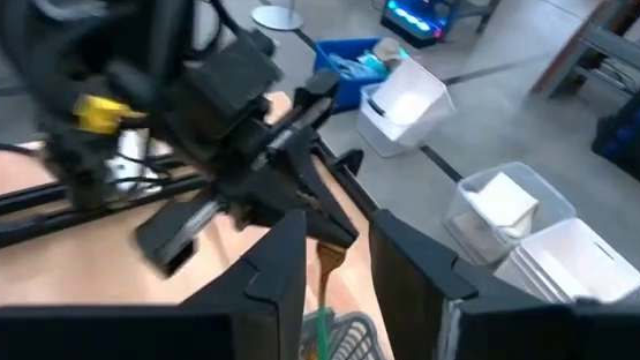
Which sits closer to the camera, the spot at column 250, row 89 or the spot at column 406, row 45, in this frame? The spot at column 250, row 89.
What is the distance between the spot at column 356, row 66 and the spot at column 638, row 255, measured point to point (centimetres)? 191cm.
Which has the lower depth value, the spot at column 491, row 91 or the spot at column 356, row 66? The spot at column 356, row 66.
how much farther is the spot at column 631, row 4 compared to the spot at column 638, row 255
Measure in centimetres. 45cm.
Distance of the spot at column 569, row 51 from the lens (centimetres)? 291cm.
